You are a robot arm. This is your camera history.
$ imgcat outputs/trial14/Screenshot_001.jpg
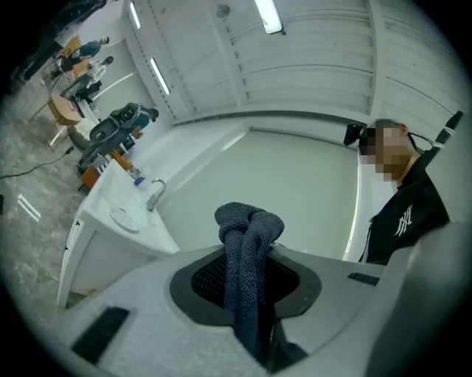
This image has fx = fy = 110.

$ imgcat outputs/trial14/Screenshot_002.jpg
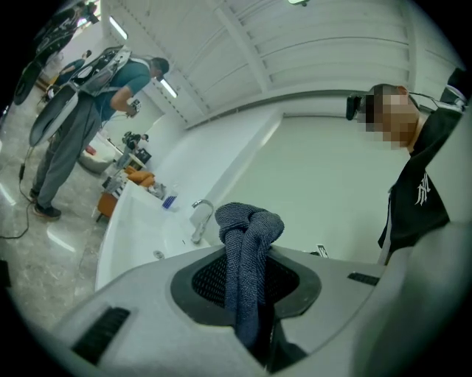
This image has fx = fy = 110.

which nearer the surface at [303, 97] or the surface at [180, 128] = the surface at [303, 97]
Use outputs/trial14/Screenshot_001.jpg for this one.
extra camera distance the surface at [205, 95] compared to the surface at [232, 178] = 3.8 feet
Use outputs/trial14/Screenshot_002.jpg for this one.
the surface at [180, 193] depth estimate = 4.1 feet
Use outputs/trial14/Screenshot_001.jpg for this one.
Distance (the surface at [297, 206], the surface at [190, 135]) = 8.1 feet
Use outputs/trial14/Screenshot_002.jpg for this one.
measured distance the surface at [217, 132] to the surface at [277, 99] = 4.0 feet
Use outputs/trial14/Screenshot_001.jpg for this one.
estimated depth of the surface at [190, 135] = 7.3 feet
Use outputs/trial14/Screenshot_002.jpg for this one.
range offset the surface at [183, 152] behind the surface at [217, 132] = 1.5 feet
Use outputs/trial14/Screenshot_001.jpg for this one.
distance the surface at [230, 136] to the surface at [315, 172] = 4.4 feet
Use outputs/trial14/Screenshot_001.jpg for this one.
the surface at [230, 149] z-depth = 5.3 feet
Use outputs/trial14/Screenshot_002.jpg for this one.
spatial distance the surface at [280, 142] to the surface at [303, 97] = 3.0 feet
